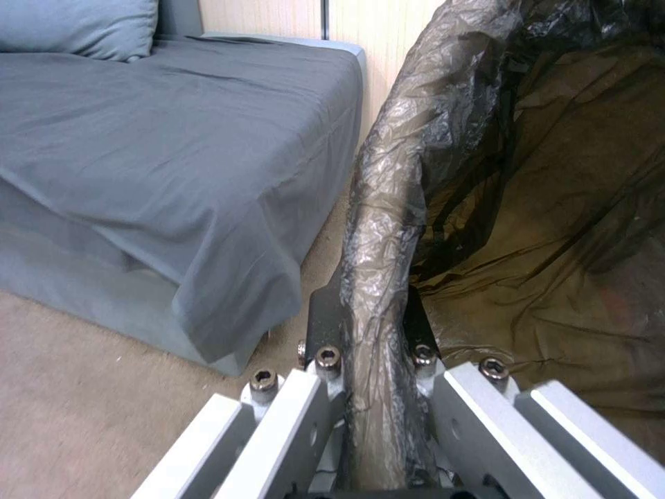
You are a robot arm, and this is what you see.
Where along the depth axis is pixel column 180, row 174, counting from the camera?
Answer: Somewhere near 17.2 inches.
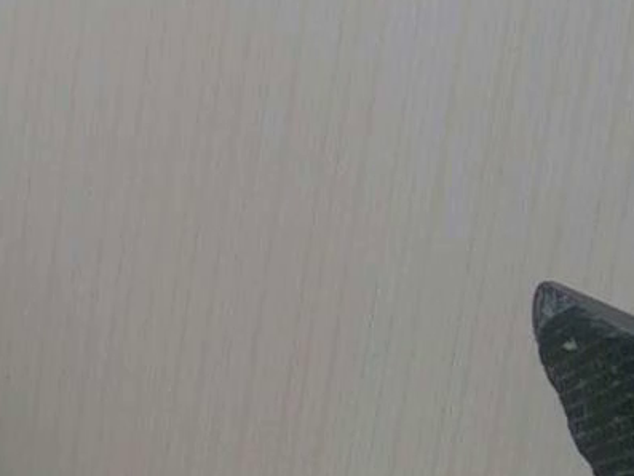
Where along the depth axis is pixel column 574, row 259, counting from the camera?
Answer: Somewhere near 35.7 inches.
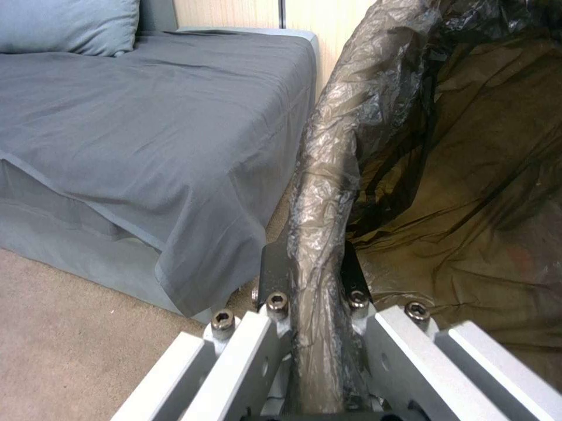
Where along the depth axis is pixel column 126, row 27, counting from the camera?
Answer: Somewhere near 33.5 inches.
